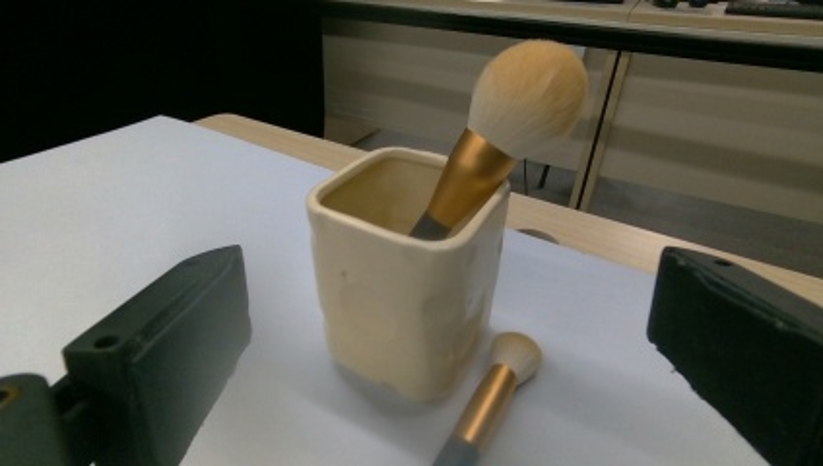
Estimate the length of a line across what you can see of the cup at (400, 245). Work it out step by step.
True span ≈ 12.9 cm
Opposite edges: (381, 384), (415, 149)
Span in pixels = √((415 − 381)² + (384 − 149)²) = 237 px
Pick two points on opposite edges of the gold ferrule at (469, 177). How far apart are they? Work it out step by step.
True span ≈ 4.6 cm
Opposite edges: (439, 223), (492, 143)
Span in pixels = √((492 − 439)² + (223 − 143)²) = 96 px
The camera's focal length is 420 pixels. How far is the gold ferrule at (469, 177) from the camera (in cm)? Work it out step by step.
Distance = focal length × true span ÷ span in pixels = 420 × 4.6 ÷ 96 = 20.1 cm
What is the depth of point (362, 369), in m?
0.231
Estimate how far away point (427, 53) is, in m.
1.464
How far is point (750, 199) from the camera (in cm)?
121.9
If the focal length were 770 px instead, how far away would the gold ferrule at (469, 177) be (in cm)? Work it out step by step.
Distance = focal length × true span ÷ span in pixels = 770 × 4.6 ÷ 96 = 36.9 cm
